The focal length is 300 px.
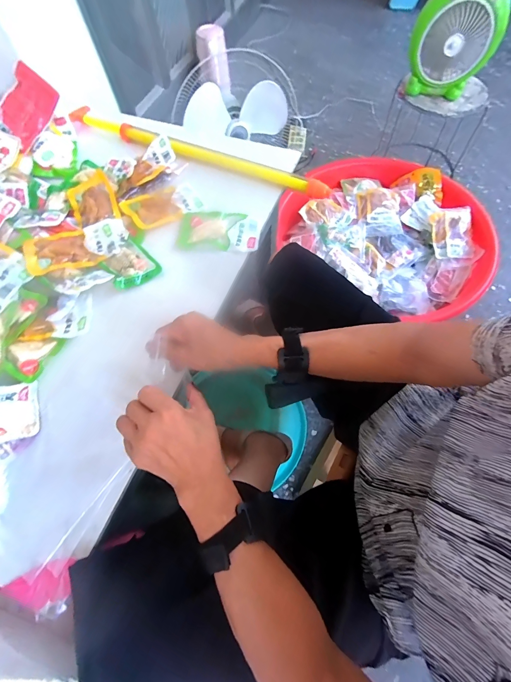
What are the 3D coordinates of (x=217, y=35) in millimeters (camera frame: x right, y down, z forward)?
(-160, -1293, 1273)

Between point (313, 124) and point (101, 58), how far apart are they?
0.862m

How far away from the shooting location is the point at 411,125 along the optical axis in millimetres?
1303

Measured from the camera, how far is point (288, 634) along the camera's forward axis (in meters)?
0.259

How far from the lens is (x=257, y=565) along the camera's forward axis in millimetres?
281

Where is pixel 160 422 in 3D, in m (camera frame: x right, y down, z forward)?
(-0.095, 0.081, 0.300)

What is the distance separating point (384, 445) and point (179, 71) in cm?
174.5

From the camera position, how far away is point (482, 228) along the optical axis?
33.76 inches

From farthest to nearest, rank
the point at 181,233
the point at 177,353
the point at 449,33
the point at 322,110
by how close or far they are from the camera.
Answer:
the point at 322,110, the point at 449,33, the point at 181,233, the point at 177,353

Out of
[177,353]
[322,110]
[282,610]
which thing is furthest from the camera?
[322,110]

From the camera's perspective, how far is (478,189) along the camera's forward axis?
3.788 ft

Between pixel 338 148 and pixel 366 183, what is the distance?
46.4 cm

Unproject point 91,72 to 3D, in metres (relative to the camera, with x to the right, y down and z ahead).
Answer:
(-0.552, -0.905, 1.016)

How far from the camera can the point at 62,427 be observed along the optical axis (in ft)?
1.300

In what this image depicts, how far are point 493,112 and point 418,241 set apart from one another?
0.966m

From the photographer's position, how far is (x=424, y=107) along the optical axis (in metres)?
0.950

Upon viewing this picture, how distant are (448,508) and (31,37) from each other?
4.827ft

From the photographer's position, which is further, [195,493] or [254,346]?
[254,346]

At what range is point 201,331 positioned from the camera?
1.150 feet

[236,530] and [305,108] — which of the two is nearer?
[236,530]

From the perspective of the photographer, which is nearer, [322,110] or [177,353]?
[177,353]

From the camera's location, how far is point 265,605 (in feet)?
0.876

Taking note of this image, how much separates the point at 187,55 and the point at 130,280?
59.57 inches
